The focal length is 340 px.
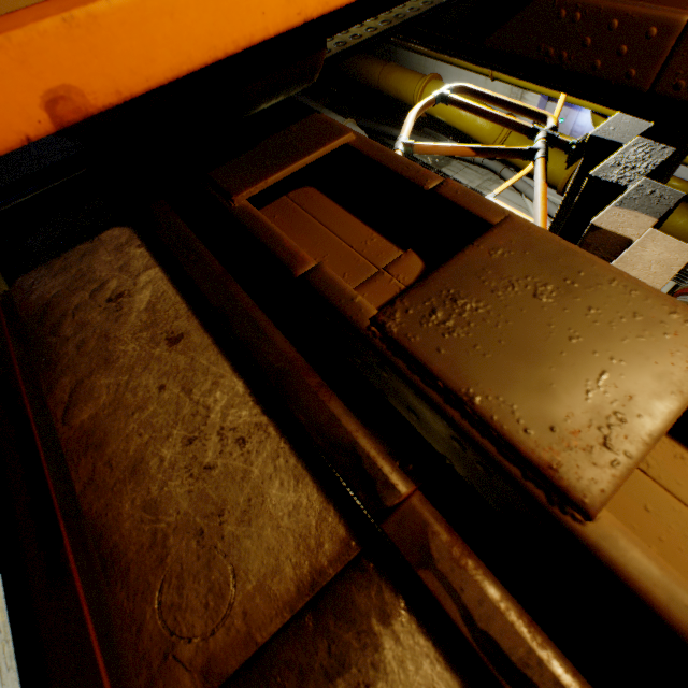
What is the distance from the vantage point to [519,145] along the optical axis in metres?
8.70

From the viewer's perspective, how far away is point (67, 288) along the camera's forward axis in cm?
98

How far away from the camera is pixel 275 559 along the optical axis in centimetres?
58

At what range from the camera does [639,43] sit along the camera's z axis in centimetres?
137

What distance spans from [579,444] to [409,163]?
32.4 inches

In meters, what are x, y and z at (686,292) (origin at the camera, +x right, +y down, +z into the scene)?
(6.57, -0.98, 6.60)

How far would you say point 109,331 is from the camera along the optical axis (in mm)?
882

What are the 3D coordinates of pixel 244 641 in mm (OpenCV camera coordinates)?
(-153, 457, 529)

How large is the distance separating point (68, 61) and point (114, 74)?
0.05m

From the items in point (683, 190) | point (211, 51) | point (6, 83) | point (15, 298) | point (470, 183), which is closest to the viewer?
point (6, 83)

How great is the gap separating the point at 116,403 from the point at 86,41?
2.11 feet

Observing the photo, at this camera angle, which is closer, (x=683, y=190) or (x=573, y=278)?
(x=573, y=278)

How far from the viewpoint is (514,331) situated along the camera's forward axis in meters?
0.65

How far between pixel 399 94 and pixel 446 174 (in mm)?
2490

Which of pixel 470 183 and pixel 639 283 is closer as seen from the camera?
pixel 639 283

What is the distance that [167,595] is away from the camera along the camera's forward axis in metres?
0.57

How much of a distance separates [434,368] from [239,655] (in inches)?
21.5

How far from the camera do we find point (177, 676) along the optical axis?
517 millimetres

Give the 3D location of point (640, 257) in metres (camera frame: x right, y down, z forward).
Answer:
(1.51, -0.44, 1.75)

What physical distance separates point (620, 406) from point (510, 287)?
0.28m

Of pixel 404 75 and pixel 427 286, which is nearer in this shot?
pixel 427 286

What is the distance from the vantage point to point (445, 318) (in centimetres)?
68

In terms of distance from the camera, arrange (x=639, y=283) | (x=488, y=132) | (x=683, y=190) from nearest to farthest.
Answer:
(x=639, y=283) < (x=683, y=190) < (x=488, y=132)
